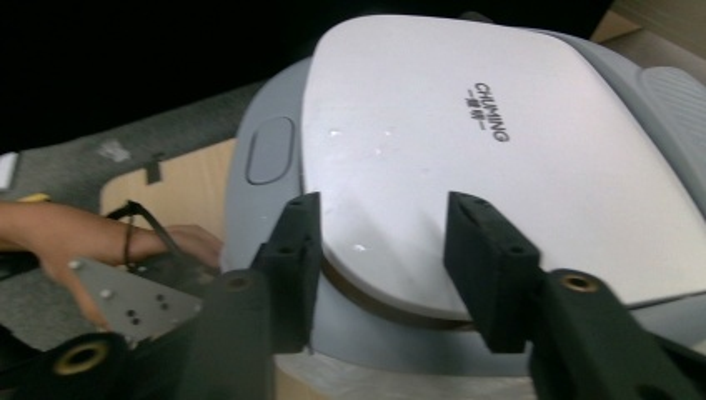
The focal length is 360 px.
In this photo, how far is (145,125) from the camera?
157.2cm

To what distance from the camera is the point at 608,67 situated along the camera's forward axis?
0.176 m

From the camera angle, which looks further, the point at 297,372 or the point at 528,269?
the point at 297,372

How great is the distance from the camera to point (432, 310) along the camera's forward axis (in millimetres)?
98

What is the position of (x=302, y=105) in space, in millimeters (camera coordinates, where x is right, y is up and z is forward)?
(-25, 46, 179)

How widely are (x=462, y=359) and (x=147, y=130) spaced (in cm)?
174.2

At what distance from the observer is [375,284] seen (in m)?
0.110

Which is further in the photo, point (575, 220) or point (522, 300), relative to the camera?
point (575, 220)

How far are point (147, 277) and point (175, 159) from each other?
0.281 meters

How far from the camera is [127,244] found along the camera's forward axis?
29.5cm

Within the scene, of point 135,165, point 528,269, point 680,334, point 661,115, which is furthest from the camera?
point 135,165

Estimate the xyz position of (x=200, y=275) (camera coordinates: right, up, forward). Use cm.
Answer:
(-12.9, -6.5, 30.7)

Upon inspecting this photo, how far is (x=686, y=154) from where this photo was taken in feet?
0.463

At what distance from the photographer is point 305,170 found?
140 mm

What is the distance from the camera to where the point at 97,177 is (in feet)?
4.657

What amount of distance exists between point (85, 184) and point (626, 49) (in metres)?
2.336

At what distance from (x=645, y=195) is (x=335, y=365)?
0.426ft
